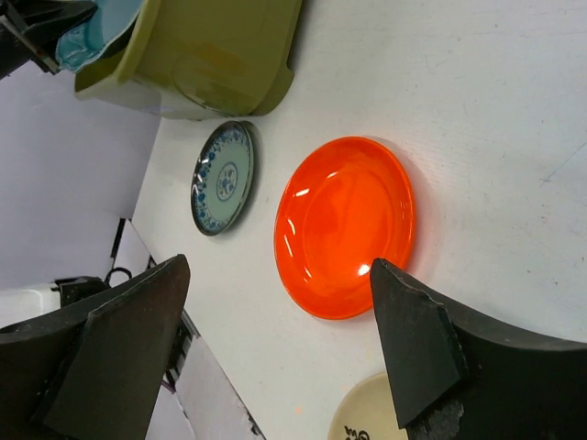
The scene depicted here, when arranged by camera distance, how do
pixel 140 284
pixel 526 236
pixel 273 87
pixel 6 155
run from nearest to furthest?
pixel 140 284
pixel 526 236
pixel 273 87
pixel 6 155

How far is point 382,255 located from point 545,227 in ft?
0.34

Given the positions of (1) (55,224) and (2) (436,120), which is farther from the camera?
(1) (55,224)

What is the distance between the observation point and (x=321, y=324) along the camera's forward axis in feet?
1.02

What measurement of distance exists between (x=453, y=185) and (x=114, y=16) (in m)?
0.41

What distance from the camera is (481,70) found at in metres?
0.24

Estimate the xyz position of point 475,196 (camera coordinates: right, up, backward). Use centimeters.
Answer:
(11.7, 1.9, -22.9)

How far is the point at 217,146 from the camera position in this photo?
0.50 meters

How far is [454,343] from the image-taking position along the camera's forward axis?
7.3 centimetres

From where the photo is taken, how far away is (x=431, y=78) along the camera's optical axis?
0.27m

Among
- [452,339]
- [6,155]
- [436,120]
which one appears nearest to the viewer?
[452,339]

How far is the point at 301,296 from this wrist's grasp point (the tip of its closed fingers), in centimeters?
17.1

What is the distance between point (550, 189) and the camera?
0.648ft

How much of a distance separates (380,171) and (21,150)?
27.22 inches

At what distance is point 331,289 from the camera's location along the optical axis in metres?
0.30

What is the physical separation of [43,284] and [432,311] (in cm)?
55.5

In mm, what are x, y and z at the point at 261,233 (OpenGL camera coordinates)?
(-36, -9, -405)

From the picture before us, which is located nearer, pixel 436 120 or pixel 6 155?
pixel 436 120

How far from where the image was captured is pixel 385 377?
239 mm

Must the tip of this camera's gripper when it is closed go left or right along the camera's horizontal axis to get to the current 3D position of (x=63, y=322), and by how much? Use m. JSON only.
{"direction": "left", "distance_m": 0.044}

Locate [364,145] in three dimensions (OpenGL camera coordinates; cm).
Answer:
(5.6, 6.4, -28.6)

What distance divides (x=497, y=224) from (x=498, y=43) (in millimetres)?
120

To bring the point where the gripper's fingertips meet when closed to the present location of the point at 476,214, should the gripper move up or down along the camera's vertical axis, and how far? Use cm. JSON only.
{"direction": "up", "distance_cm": 2.4}

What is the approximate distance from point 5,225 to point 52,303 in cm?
33.9

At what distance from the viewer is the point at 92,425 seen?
0.08 meters

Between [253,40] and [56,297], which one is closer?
[253,40]

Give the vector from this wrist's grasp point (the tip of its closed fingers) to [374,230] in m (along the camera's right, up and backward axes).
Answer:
(0.069, 0.013, -0.130)
